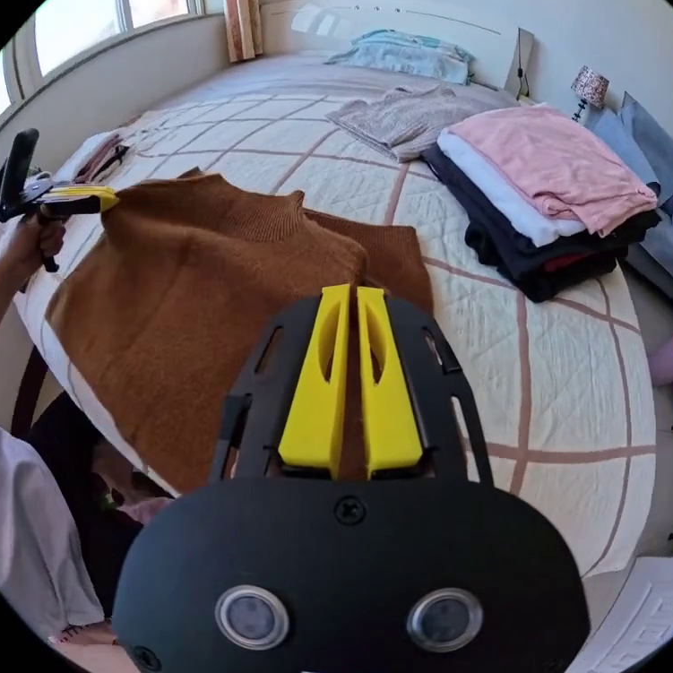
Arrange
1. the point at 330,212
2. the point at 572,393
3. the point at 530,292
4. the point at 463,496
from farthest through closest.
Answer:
the point at 330,212 > the point at 530,292 > the point at 572,393 > the point at 463,496

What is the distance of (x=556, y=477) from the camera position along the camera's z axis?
16.8 centimetres

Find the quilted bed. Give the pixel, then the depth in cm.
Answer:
(553,386), 21.0 cm

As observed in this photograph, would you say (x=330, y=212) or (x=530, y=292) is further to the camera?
(x=330, y=212)

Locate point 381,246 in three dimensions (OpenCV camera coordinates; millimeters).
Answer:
(54, -110, 293)

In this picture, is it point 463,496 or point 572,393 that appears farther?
point 572,393

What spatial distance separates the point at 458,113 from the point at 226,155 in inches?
20.77

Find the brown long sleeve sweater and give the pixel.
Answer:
[194, 288]

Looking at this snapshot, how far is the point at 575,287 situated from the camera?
0.848 ft

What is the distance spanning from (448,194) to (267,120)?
1.733 ft

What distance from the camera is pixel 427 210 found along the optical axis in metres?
0.335

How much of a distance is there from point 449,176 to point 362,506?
1.484 ft

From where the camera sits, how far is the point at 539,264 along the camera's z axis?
0.221 meters

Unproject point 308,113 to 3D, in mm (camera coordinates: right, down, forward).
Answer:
(-90, -606, 522)

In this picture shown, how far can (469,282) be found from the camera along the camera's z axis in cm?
27.8

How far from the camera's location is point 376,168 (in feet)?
1.259

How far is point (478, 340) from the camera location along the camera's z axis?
0.795 feet

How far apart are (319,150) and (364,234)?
0.891ft

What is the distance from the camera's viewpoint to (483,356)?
23.4 cm
